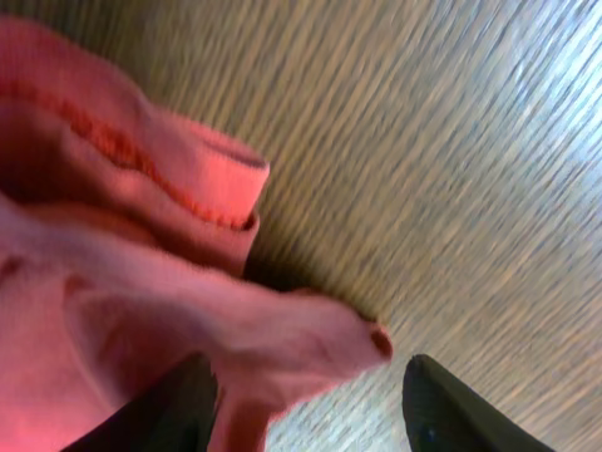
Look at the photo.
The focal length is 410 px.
pixel 43,200 camera range: 3 inches.
spatial distance the shirt at 60,289 to pixel 396,29: 4 inches.
range to pixel 331,78: 3 inches.
deeper of pixel 3,382 and pixel 396,29: Pixel 3,382.
the shirt at 60,289 z distance from camera: 4 inches.
pixel 405,288 compared to pixel 376,78, nearer: Pixel 376,78.
